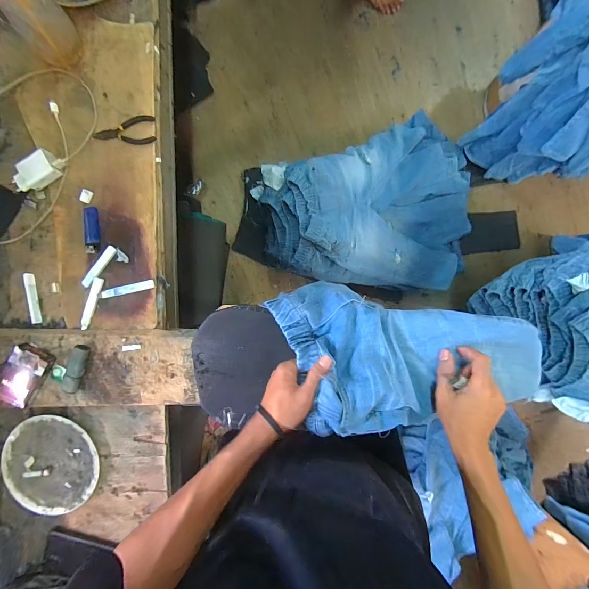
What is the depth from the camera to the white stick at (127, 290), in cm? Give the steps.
Opposite edges: (99, 296), (154, 283)
Real size across the line of sight: about 9.9 cm
Apparent size = sqrt((154 - 99)^2 + (296 - 283)^2) = 57 px
Focal length: about 310 px
Depth = focal length * real size / apparent size = 310 * 9.9 / 57 = 53.8 cm
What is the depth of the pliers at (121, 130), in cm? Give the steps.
Opposite edges: (96, 139), (154, 135)
Real size across the line of sight: about 10.3 cm
Apparent size = sqrt((154 - 96)^2 + (139 - 135)^2) = 58 px
Depth = focal length * real size / apparent size = 310 * 10.3 / 58 = 55.1 cm
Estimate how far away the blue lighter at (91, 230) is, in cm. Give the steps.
Opposite edges: (91, 206), (93, 253)
Real size across the line of sight: about 8.5 cm
Apparent size = sqrt((93 - 91)^2 + (253 - 206)^2) = 47 px
Depth = focal length * real size / apparent size = 310 * 8.5 / 47 = 56.1 cm
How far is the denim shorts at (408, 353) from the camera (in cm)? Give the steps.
Opposite edges: (288, 345), (541, 345)
Real size across the line of sight: about 37.9 cm
Apparent size = 541 - 288 = 253 px
Depth = focal length * real size / apparent size = 310 * 37.9 / 253 = 46.4 cm
